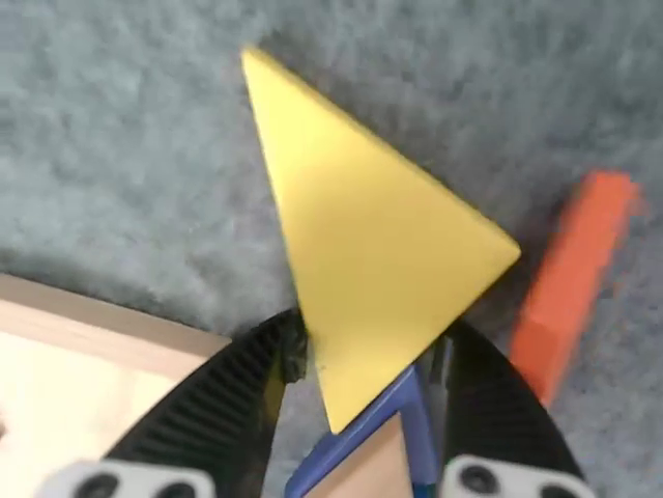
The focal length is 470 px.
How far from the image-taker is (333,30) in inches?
3.43

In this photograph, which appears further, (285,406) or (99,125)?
(285,406)

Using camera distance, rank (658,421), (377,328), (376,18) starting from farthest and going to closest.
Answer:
(658,421)
(377,328)
(376,18)

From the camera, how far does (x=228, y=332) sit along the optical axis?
121mm

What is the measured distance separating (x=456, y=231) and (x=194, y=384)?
60 mm

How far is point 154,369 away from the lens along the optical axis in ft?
0.37

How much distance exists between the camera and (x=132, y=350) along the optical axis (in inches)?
4.40

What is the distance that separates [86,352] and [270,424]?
0.05 m

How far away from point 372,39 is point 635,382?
108 millimetres

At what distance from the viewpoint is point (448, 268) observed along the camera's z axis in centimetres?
9.8

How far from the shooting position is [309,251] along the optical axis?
0.10 m

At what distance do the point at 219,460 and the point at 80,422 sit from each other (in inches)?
3.14

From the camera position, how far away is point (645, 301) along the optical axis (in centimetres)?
11.0

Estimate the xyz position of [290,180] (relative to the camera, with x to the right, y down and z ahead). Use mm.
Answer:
(-7, -13, 94)

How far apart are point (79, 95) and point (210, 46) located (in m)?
0.03

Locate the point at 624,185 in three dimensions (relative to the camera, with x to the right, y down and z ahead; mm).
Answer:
(56, -11, 89)

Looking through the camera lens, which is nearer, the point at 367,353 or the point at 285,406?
the point at 367,353

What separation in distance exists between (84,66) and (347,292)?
7.0 centimetres

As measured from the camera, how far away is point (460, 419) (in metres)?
0.09

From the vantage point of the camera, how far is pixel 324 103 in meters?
0.09

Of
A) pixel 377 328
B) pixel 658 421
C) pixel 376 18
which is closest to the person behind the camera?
pixel 376 18

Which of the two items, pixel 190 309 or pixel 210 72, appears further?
pixel 190 309

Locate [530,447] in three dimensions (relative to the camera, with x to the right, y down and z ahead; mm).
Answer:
(35, 35, 80)
